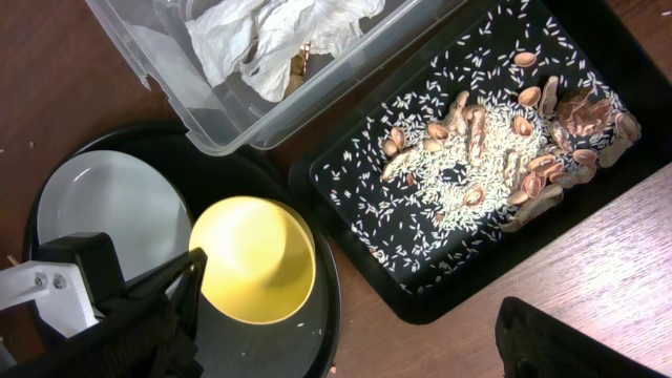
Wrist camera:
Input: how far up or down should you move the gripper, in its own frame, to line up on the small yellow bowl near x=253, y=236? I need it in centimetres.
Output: The gripper should go 11.8 centimetres down.
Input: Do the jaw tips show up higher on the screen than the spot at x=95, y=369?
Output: Yes.
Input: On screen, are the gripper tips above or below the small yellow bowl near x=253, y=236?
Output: The gripper tips appear below the small yellow bowl near x=253, y=236 in the picture.
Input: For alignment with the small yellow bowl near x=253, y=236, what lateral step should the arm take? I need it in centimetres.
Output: Maybe 8.2 centimetres left.
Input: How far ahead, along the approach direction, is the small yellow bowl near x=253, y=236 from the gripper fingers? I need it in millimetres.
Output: 223 millimetres in the pointing direction.
